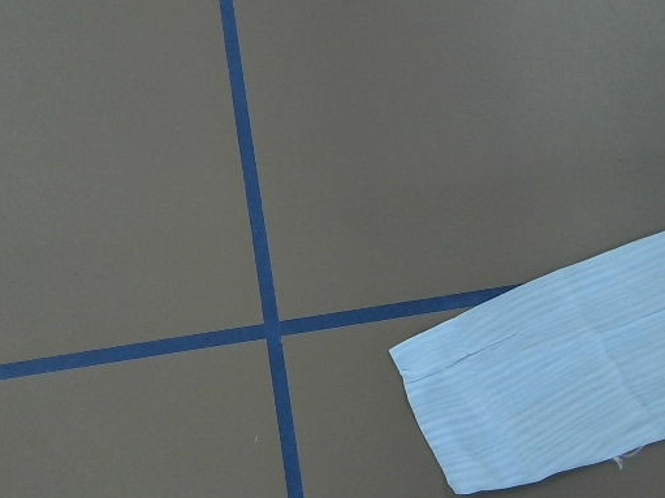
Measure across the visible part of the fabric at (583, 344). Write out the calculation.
Physical span ≈ 12.2 cm
Endpoints: (557, 270), (623, 453)
Apparent span = √((623 - 557)² + (453 - 270)²) = 195 px
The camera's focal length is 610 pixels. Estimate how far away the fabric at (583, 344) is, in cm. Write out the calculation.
Distance from the camera = focal length × physical span / apparent span = 610 × 12.2 / 195 = 38.2 cm
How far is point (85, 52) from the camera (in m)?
0.434
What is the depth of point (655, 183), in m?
0.416
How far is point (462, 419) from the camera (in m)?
0.385
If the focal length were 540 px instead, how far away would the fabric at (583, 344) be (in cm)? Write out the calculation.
Distance from the camera = focal length × physical span / apparent span = 540 × 12.2 / 195 = 33.8 cm
